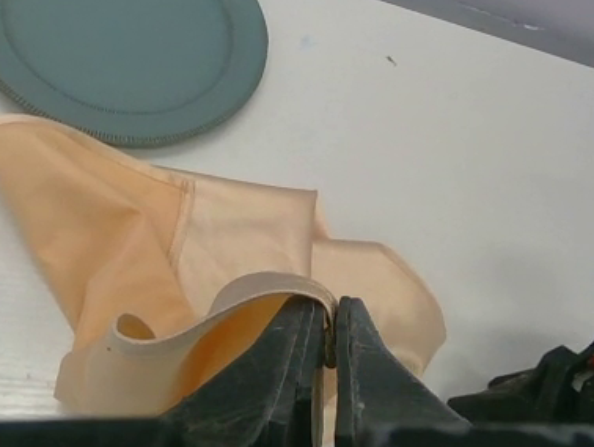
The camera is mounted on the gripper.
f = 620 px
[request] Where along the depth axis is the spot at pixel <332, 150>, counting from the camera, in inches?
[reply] about 20.3 in
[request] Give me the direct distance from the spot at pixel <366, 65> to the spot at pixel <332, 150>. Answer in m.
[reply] about 0.103 m
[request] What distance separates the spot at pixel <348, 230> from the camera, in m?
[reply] about 0.490 m
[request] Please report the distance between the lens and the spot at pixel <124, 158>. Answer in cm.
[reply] about 44.4 cm
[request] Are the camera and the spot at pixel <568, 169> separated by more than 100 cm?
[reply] no
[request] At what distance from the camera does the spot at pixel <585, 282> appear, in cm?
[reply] about 54.8 cm
